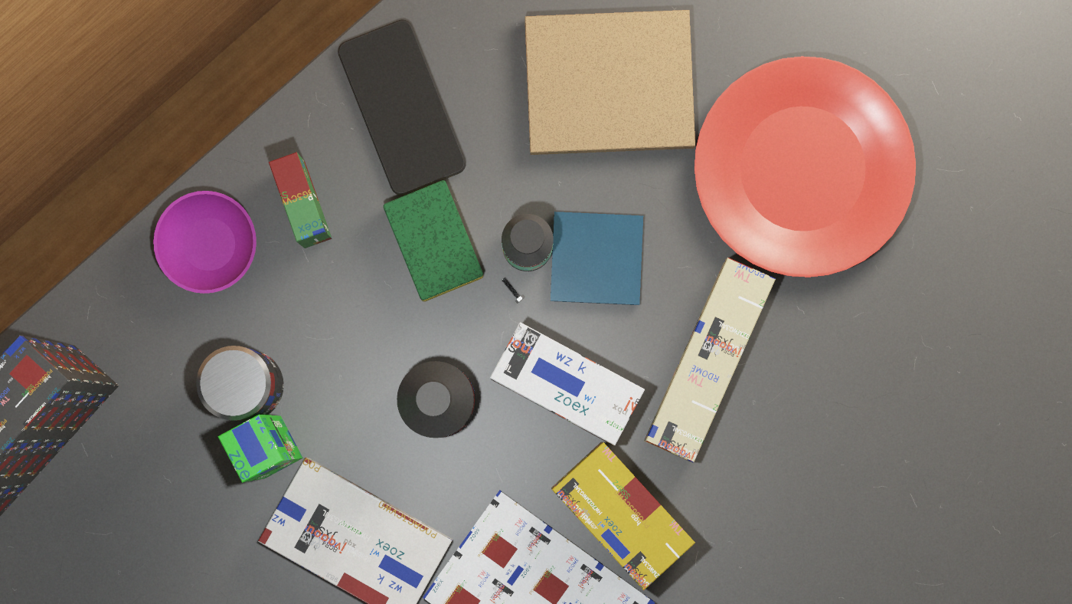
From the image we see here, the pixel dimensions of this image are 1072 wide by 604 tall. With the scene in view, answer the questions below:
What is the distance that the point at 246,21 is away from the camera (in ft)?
9.668

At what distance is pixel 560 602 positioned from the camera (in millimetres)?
2244

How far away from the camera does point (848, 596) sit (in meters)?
2.274

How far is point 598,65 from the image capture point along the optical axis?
227.9 centimetres

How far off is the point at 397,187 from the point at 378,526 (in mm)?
316

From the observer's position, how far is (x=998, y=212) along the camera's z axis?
2.293m

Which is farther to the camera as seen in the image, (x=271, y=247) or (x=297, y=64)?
(x=297, y=64)

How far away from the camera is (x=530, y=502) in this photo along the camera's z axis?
2278 mm

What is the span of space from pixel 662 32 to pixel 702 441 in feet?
1.254

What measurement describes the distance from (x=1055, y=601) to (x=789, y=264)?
15.71 inches

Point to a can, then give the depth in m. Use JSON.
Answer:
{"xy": [239, 383], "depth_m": 2.161}

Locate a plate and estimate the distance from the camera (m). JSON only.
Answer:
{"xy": [805, 166], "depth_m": 2.291}

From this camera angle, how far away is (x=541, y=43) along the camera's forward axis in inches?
89.75

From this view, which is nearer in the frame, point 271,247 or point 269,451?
point 269,451

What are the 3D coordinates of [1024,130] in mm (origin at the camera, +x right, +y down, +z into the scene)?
(458, -161, 2297)

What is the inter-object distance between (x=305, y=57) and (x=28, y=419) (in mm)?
1041

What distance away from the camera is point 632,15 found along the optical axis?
228.1 cm

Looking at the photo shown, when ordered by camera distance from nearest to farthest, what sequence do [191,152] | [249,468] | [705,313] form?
[249,468] → [705,313] → [191,152]

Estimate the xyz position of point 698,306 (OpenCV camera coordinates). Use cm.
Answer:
(15.2, 0.4, 228.8)
